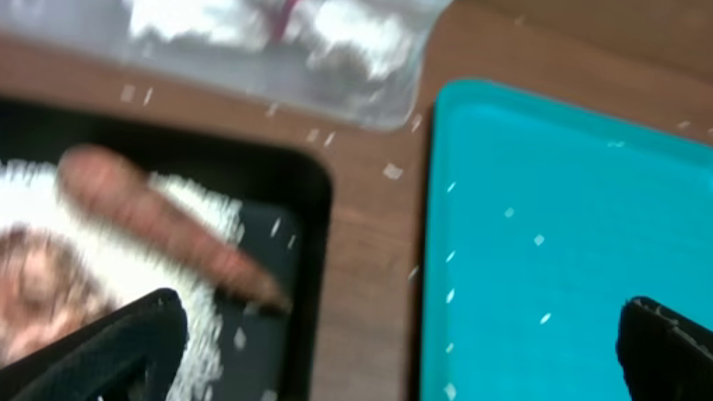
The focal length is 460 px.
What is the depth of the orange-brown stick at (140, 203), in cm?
21.1
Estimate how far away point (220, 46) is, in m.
0.309
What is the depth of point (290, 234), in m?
0.242
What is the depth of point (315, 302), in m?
0.184
